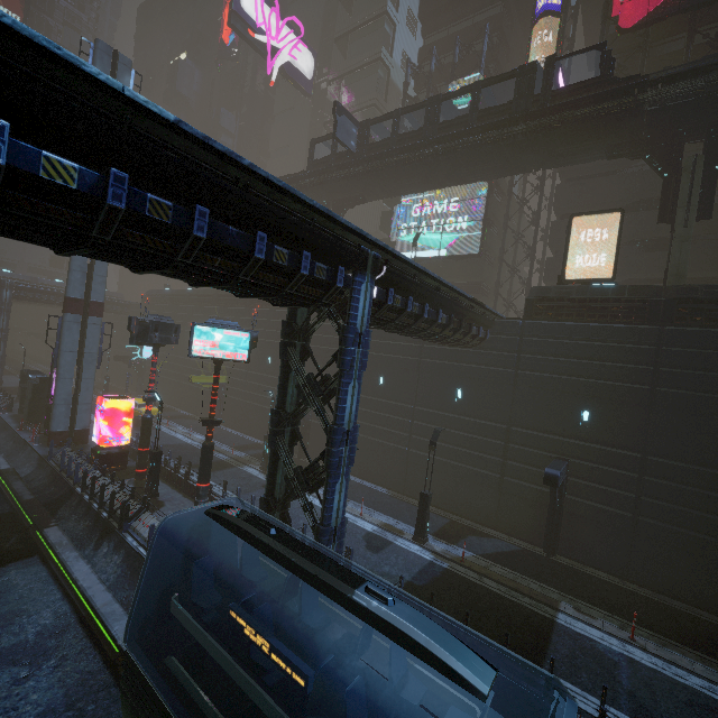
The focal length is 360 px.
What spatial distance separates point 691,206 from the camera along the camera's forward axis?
18375 mm

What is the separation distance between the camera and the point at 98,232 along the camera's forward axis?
5.64 meters

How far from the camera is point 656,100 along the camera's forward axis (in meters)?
17.9

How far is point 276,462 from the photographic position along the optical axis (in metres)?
12.2

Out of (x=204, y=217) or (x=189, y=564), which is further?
(x=189, y=564)

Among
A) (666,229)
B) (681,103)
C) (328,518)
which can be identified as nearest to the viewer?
(328,518)

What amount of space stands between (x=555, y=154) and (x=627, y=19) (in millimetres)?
13224

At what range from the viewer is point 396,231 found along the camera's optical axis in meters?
37.8

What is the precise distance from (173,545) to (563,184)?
3457 centimetres

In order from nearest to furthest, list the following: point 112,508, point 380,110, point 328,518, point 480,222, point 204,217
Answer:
point 204,217 → point 328,518 → point 112,508 → point 480,222 → point 380,110

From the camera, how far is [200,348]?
15.8 metres

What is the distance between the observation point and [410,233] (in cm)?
3669

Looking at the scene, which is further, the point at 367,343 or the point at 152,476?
the point at 152,476

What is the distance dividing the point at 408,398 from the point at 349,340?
14.5 m

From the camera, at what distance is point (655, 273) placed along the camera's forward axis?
2517 cm

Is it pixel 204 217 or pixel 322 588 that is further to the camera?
pixel 204 217

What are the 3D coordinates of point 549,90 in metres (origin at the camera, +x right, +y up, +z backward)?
(10.88, 15.38, -20.55)

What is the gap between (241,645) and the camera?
6.71 m

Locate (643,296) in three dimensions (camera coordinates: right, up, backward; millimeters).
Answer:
(13777, 3016, -17391)

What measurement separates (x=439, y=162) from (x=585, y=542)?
82.1 ft

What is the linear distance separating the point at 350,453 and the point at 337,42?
2509 inches

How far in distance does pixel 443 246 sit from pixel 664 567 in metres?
27.8

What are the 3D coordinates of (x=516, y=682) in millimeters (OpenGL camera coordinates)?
(4240, -8706, -9656)
